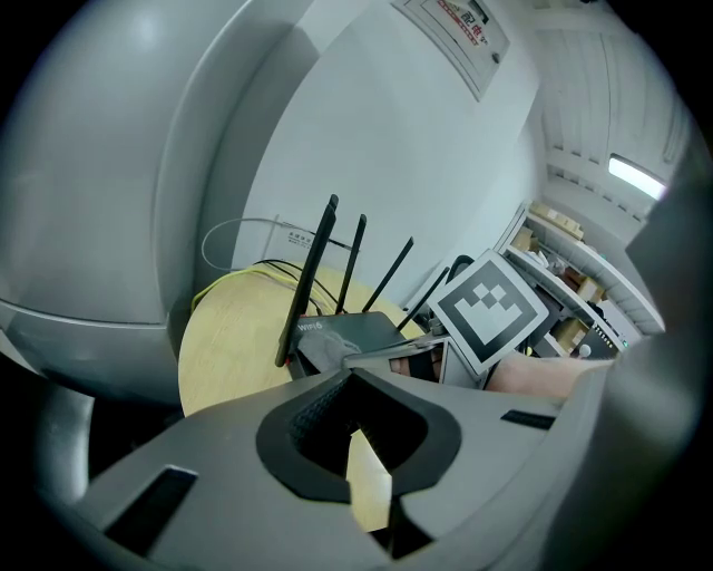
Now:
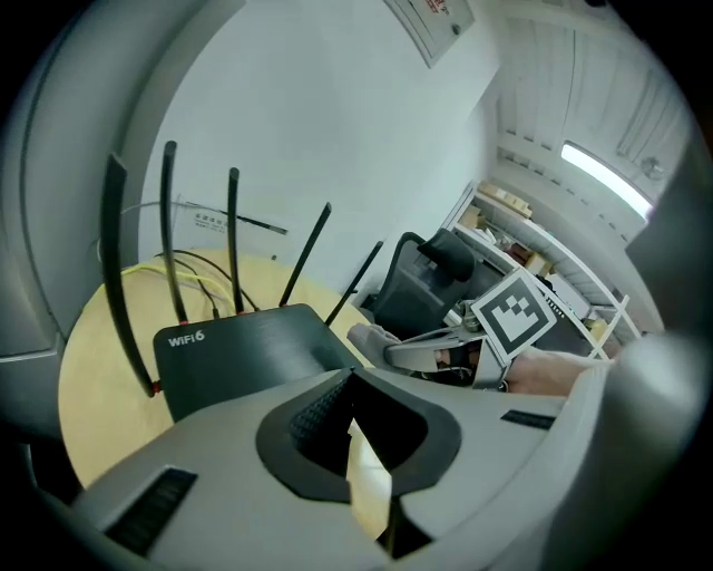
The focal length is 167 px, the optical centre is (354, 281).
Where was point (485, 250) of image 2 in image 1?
[537, 274]
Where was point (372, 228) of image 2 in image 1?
[430, 250]
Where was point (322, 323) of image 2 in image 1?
[394, 328]
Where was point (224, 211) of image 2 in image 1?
[313, 232]
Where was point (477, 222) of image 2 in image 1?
[530, 244]
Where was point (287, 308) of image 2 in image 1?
[368, 314]
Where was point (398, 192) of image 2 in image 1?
[453, 218]
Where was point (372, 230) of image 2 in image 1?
[430, 253]
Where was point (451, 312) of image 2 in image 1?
hidden
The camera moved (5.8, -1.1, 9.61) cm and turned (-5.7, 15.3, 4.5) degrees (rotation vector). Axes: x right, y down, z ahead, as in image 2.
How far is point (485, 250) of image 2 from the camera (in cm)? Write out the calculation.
Same point in image 1: (537, 274)
Lens distortion: too large to triangulate
Depth by eye: about 164.8 cm
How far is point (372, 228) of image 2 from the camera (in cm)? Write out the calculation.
Same point in image 1: (430, 250)
Lens distortion: small
Corrected for the turn = (430, 250) rotated by (5.7, -15.3, -4.5) degrees = (379, 232)
Parallax in x = 379 - 372 = 7 px, too small to triangulate
Depth by eye: about 75.9 cm
